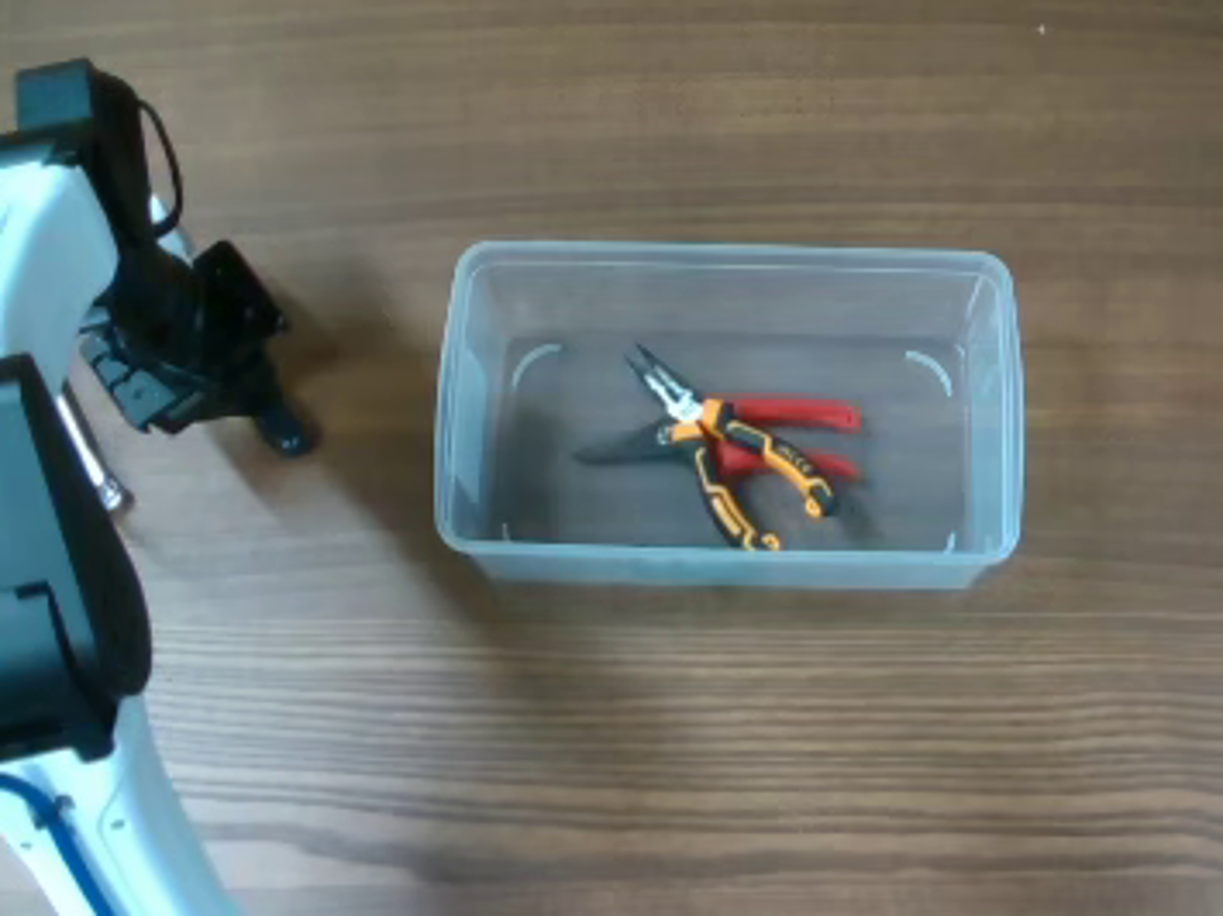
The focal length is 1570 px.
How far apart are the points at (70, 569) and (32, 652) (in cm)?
3.2
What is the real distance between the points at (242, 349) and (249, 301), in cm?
2.8
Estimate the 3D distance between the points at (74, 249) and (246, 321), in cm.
20.5
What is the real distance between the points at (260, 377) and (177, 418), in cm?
5.0
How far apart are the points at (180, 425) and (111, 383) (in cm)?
4.2
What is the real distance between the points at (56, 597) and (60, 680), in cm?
2.8
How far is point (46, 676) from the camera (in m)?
0.531
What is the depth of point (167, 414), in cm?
85.7
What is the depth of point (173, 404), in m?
0.853
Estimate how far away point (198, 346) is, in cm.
83.3
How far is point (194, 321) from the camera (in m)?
0.822
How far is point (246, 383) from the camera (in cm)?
87.4
